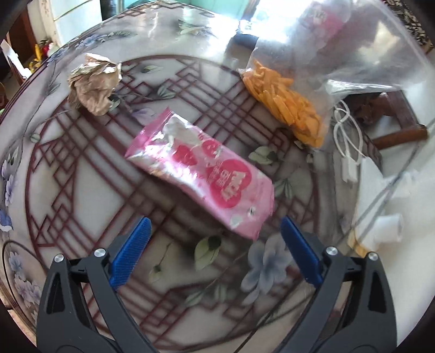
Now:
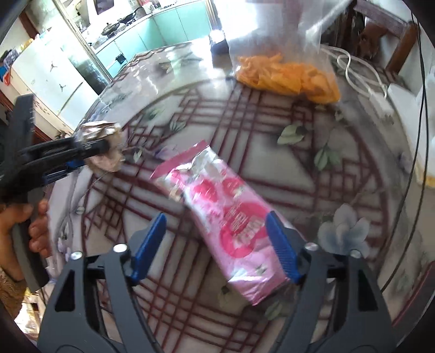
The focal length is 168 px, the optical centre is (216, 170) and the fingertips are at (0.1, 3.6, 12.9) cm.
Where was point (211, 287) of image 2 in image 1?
[145, 263]
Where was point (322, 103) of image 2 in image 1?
[303, 141]
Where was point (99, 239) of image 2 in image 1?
[47, 178]
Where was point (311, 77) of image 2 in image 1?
[307, 117]
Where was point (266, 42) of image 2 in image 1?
[287, 62]
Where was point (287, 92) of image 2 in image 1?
[279, 118]
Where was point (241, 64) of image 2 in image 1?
[255, 68]
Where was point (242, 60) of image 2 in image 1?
[257, 65]
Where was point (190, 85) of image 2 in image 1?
[196, 59]
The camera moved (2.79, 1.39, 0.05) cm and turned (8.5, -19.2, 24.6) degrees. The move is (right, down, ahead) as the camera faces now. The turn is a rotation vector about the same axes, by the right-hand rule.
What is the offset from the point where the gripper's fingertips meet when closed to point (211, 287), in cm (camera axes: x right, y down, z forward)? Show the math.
In image 1: (145, 263)
Lens distortion: too large to triangulate
Depth by eye: about 13.2 cm
Right of the camera: about -0.5 cm
Down from the camera: about 11.2 cm
From the fingertips = (right, down, depth) - fingertips = (-0.5, 11.2, 13.2) - (0.1, 3.6, 12.9) = (-0.6, 7.6, 0.3) cm
Between the fingers? no
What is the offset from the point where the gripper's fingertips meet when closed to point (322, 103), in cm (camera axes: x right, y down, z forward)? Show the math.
In image 1: (303, 141)
Lens distortion: too large to triangulate
Depth by eye: about 18.3 cm
Right of the camera: about 14.6 cm
Down from the camera: about -9.3 cm
From the fingertips = (right, down, depth) - fingertips = (14.6, -9.3, 18.3) - (0.1, 3.6, 12.9) = (14.5, -12.9, 5.4) cm
Between the fingers? no
